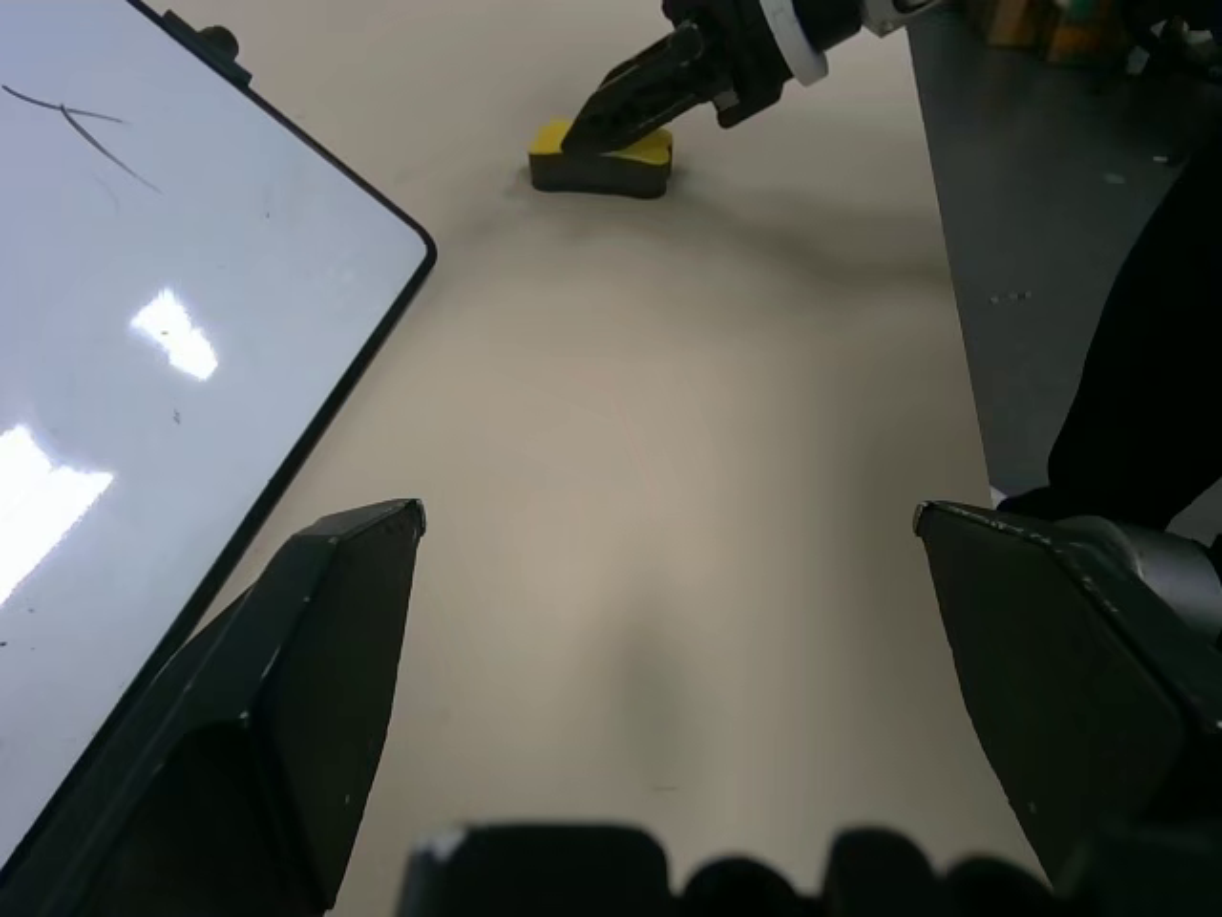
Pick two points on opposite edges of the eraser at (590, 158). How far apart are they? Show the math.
True size ≈ 6.7 cm
Opposite edges: (529, 155), (670, 164)
Size in the image = √((670 - 529)² + (164 - 155)²) = 141 px
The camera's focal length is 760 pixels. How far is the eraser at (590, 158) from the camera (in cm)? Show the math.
Depth = focal length · true size / size in the image = 760 · 6.7 / 141 = 36.1 cm
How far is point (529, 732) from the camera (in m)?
0.179
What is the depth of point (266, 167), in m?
0.283
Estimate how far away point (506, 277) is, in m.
0.312
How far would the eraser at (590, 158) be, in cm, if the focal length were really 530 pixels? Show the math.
Depth = focal length · true size / size in the image = 530 · 6.7 / 141 = 25.2 cm
